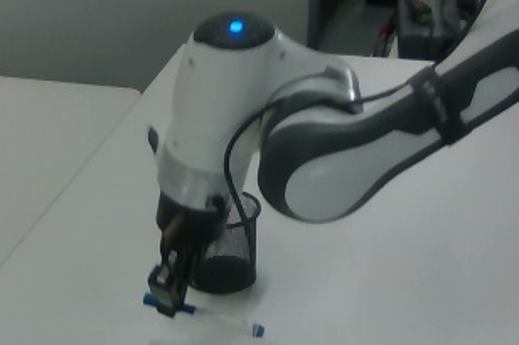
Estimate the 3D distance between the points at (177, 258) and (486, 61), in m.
0.36
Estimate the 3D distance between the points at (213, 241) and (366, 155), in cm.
22.9
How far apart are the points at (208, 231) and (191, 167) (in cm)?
8.8
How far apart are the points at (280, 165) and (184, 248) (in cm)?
19.6
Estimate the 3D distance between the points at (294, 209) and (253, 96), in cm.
11.1
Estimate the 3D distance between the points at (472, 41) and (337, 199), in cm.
16.3
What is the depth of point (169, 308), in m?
1.13
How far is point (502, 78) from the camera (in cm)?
81.7
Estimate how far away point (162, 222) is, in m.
1.04
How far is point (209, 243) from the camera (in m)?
1.04
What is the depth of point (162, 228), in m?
1.04
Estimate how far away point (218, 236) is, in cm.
104.5
